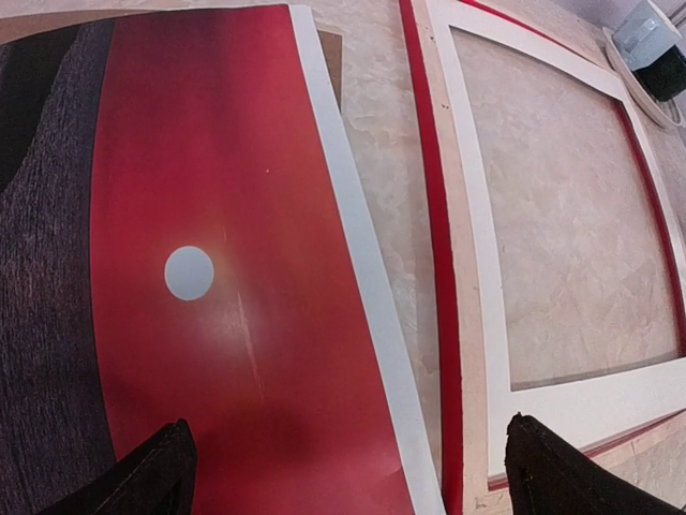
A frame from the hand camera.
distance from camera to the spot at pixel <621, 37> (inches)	15.4
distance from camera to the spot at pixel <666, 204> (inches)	13.2
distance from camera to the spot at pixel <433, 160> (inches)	8.8
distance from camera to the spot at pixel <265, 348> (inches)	6.6
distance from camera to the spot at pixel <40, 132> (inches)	6.4
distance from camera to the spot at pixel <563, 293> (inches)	9.4
